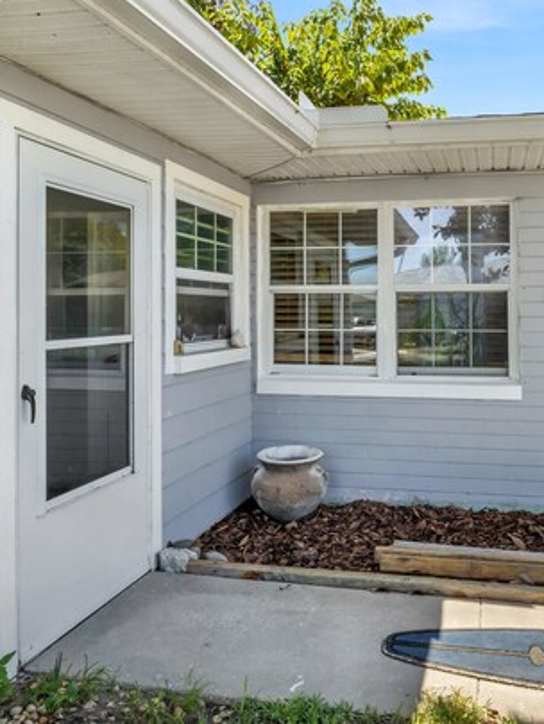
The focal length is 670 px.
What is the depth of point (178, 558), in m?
3.69
